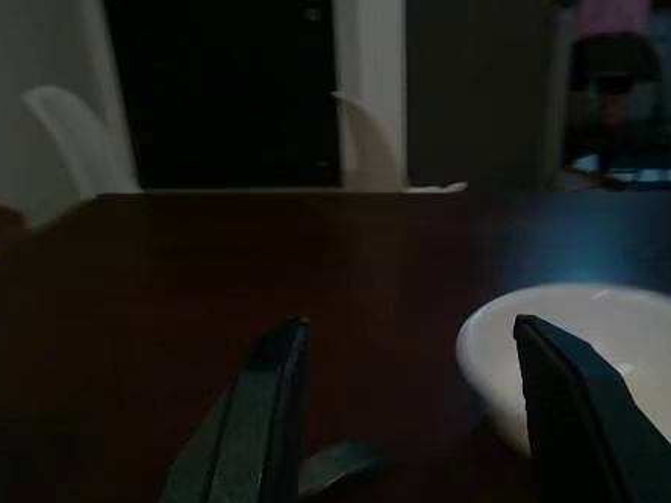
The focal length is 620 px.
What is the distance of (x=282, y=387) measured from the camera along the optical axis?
0.082 meters

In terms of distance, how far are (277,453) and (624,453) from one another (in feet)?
0.132

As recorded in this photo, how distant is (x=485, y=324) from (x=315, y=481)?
114mm

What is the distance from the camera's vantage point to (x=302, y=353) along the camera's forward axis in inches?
3.82

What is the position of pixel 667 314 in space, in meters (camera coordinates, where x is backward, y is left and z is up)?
(-0.340, -0.183, -0.035)

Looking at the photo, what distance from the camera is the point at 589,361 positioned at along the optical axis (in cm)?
8.7

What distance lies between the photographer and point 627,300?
351 millimetres

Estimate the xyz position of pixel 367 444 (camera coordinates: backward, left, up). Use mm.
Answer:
(-311, -16, -97)

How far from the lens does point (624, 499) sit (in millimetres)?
67

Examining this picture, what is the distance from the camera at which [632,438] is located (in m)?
0.073

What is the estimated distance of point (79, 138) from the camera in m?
1.213

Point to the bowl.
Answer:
(621, 364)

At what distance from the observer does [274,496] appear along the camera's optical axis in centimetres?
7.0
